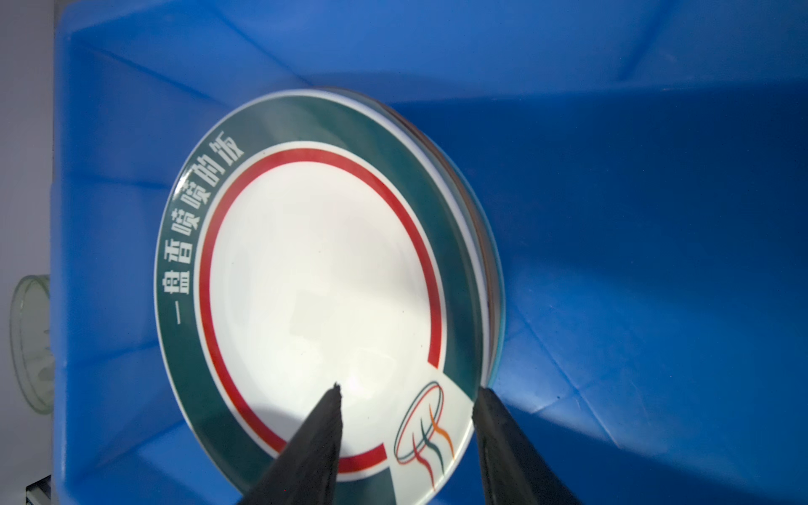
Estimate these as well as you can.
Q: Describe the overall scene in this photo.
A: A blue plastic container holds what looks like a stack of round plates, the top one white with a green rim, a red ring and Chinese characters. Two dark gripper fingers reach in from the bottom of the view near the plate's edge. Part of a clear round object is visible outside the container on the left.
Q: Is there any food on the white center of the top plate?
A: No, it's empty.
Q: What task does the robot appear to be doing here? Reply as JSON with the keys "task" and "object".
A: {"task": "picking up from or placing into a container", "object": "plate"}
Q: How far is the plastic bin seen at (634, 218) displaced sideways from the gripper fingers?
A: 10.2 cm to the right
Q: how far forward must the claw go to be level with the plastic bin seen at (634, 218)
A: 5.5 cm
